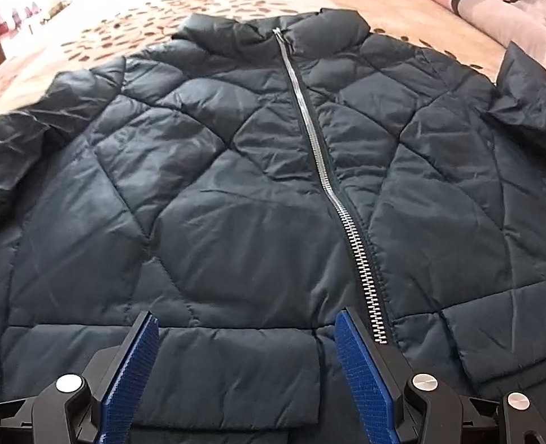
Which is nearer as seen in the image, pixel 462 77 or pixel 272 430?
pixel 272 430

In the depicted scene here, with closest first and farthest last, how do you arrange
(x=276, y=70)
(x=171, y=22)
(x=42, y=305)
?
1. (x=42, y=305)
2. (x=276, y=70)
3. (x=171, y=22)

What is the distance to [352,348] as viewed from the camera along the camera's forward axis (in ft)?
0.322

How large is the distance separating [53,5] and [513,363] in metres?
3.838

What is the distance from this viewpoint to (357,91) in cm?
31.0

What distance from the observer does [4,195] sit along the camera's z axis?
19.1 centimetres

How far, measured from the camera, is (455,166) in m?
0.243

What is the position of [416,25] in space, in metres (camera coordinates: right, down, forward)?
(0.273, -0.364, 0.526)

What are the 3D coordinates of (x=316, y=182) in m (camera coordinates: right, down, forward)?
(0.030, -0.027, 0.232)

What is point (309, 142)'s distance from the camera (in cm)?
26.1

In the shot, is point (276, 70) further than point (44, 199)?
Yes

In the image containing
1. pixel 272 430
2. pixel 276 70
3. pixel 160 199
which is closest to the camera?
pixel 272 430

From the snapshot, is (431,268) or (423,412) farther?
(431,268)

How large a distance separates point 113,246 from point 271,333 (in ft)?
0.318

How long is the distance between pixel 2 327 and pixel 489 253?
28.8 cm

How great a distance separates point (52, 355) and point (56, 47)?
617 mm

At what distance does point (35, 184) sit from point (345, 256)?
226mm

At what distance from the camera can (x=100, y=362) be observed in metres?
0.080

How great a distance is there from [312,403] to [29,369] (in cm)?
13.1

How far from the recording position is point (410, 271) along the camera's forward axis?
171mm

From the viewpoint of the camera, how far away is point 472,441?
0.197 feet

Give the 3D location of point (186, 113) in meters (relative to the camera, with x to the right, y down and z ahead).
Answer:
(-0.072, -0.092, 0.275)

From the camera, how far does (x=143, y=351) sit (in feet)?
0.313
